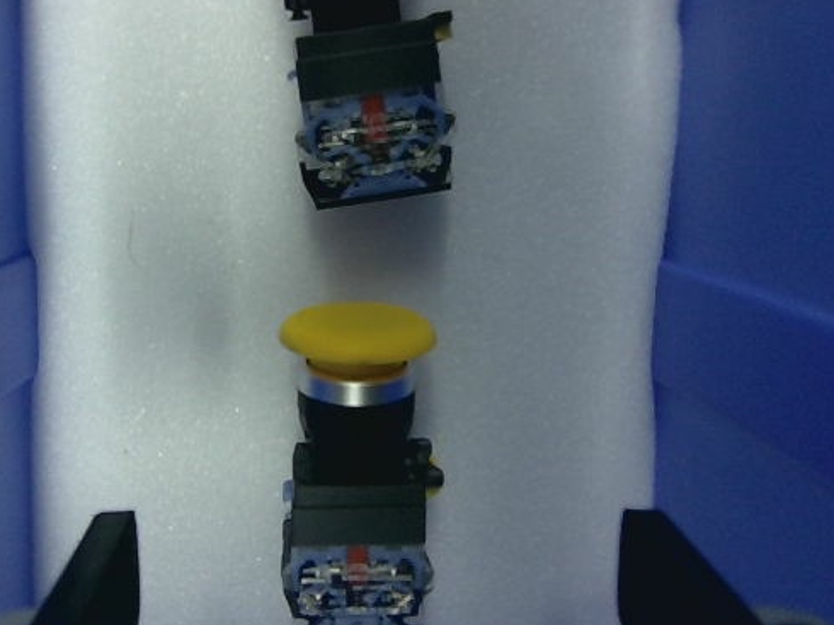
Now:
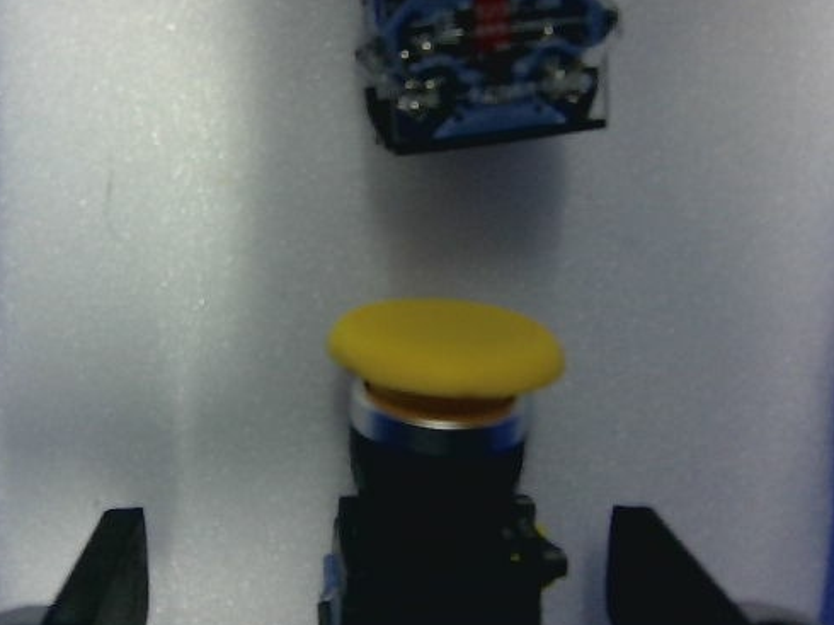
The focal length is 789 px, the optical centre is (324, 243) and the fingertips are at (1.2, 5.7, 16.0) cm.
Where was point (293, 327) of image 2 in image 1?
[261, 324]
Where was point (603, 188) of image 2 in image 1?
[473, 222]
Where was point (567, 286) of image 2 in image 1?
[452, 291]
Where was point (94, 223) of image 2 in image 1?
[121, 255]
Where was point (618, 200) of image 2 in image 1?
[485, 230]
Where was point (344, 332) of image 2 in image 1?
[289, 326]
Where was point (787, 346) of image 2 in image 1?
[612, 329]
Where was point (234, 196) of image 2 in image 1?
[216, 234]
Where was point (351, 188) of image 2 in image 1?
[298, 227]
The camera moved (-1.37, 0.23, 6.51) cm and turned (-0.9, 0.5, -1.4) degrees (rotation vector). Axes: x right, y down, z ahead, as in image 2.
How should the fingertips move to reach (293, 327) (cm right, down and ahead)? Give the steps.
Match in image 1: (261, 324)
Lens distortion: small
With the camera's turn undone = (261, 324) rotated by (0.9, -0.5, 1.4) degrees = (252, 310)
Parallax in x = 252 - 293 = -41 px
Pixels from centre = 252 - 324 = -72 px
Depth = (focal length * move right - pixels from centre * move ahead) / parallax = (789 * (-1.37) - (-72) * 6.51) / (-41) = (-1080.93 - (-468.72)) / (-41) = -612.21 / (-41) = 14.9 cm
Right of the camera = (x - centre x) * depth / focal length = (293 - 324) * 14.9 / 789 = -0.6 cm
Down from the camera = (y - centre y) * depth / focal length = (327 - 243) * 14.9 / 789 = 1.6 cm
Offset = (right, down, depth) - fingertips = (-0.6, 1.6, 14.9) - (1.2, 5.7, 16.0) = (-1.8, -4.1, -1.1) cm
Between the fingers? no
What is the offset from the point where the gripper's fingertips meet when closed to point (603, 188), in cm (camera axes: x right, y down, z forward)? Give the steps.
Match in image 1: (473, 222)
Lens distortion: small
With the camera's turn undone = (473, 222) rotated by (0.9, -0.5, 1.4) degrees = (467, 213)
Parallax in x = 467 - 603 = -136 px
Pixels from centre = 467 - 324 = 143 px
Depth = (focal length * move right - pixels from centre * move ahead) / parallax = (789 * (-1.37) - 143 * 6.51) / (-136) = (-1080.93 - 930.93) / (-136) = -2011.86 / (-136) = 14.8 cm
Right of the camera = (x - centre x) * depth / focal length = (603 - 324) * 14.8 / 789 = 5.2 cm
Down from the camera = (y - centre y) * depth / focal length = (188 - 243) * 14.8 / 789 = -1.0 cm
Offset = (right, down, depth) - fingertips = (5.2, -1.0, 14.8) - (1.2, 5.7, 16.0) = (4.0, -6.7, -1.2) cm
Between the fingers? no
